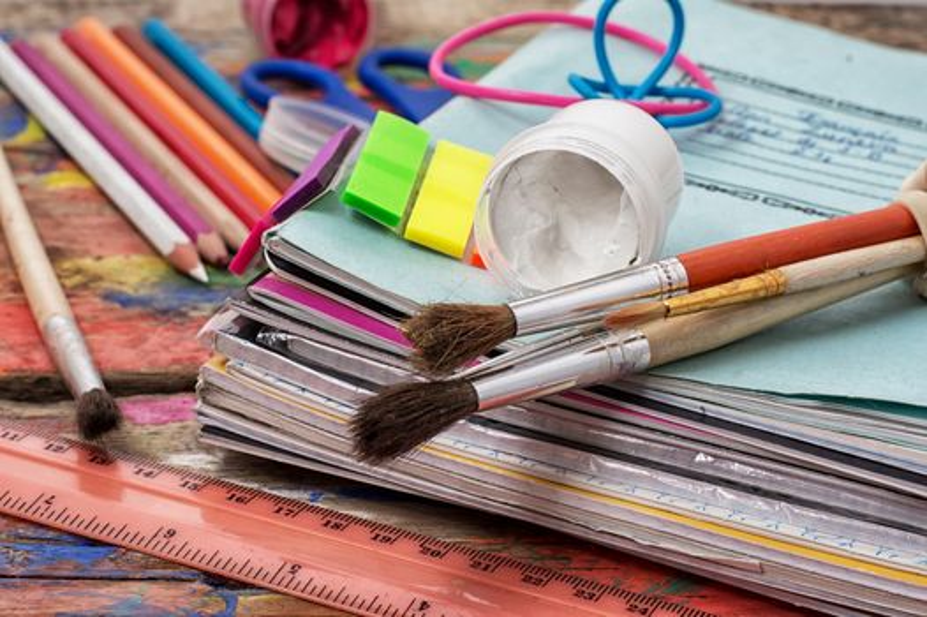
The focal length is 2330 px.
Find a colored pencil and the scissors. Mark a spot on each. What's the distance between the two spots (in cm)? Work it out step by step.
Colored pencil: at (126, 156), depth ≈ 66.1 cm
Scissors: at (342, 94), depth ≈ 69.4 cm
Gap in the image plane ≈ 6.3 cm
Depth gap = 69.4 - 66.1 = 3.3 cm
Straight-line distance = √(gap in the image plane² + depth gap²) = √(6.3² + 3.3²) = 7.1 cm
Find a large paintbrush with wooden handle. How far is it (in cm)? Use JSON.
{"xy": [578, 365], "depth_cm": 50.8}
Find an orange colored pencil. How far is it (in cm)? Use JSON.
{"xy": [182, 115], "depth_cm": 67.7}
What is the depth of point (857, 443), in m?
0.508
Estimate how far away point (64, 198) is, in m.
0.658
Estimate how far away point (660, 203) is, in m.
0.541
